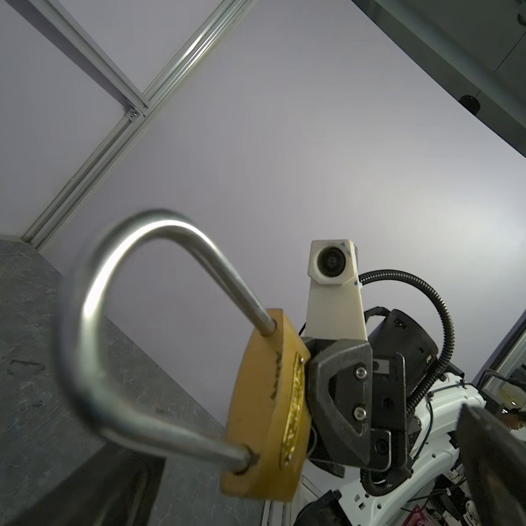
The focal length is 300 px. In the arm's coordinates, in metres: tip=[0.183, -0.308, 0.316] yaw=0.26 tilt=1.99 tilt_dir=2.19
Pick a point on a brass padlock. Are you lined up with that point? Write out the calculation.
Brass padlock: at (268, 424)
Going straight down, the gripper lands at: (282, 462)
Offset right in the image ≈ -0.009 m
Offset up in the image ≈ -0.001 m
Image right, in the arm's axes = (cos(yaw), sin(yaw)) = (cos(0.26), sin(0.26)) = (0.966, 0.257)
Image up, in the arm's axes = (-sin(yaw), cos(yaw)) = (-0.257, 0.966)
Move = offset right * image right + offset up * image up = -0.009 * (0.966, 0.257) + (-0.001) * (-0.257, 0.966) = (-0.008, -0.003) m
Target = tip + move = (0.183, -0.308) + (-0.008, -0.003) = (0.175, -0.311) m
Length of the move = sqrt((-0.008)^2 + (-0.003)^2) = 0.009 m
Lined up (within 0.02 m)? 0.009 < 0.02, so yes
